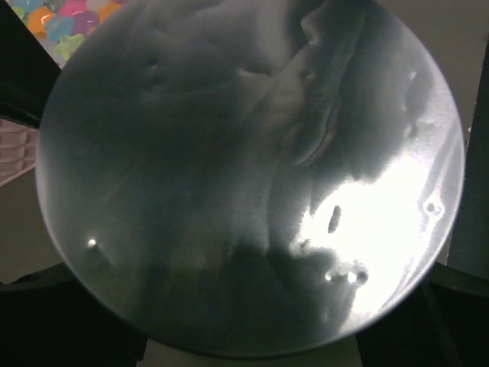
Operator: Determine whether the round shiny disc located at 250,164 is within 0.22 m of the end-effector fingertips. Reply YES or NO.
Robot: YES
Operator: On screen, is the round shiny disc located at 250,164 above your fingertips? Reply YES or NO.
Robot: YES
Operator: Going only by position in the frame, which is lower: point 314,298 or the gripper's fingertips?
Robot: point 314,298
